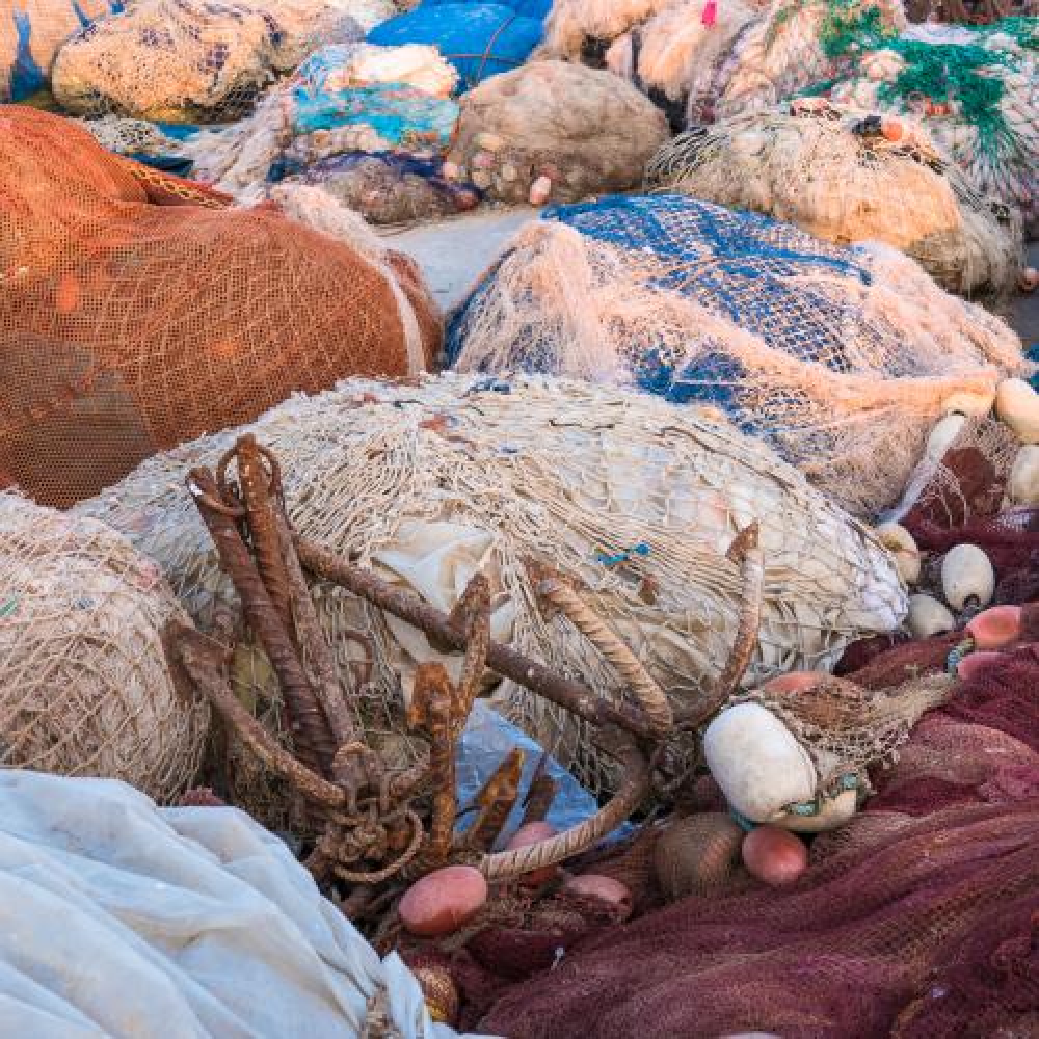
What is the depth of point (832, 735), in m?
2.320
